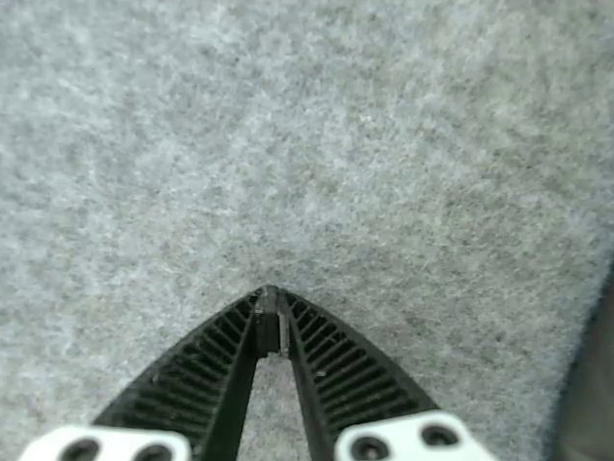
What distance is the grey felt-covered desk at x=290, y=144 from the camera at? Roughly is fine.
111 mm.
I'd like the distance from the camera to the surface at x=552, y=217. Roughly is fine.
119 mm.
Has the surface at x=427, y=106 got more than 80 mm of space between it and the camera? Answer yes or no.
Yes.
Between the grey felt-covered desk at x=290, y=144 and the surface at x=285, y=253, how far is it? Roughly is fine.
29 mm.
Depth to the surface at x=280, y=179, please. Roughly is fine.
113 mm.
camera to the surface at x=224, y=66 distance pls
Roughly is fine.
107 mm.
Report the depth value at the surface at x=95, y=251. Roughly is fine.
116 mm.
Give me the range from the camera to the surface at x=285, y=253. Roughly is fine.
118 mm.
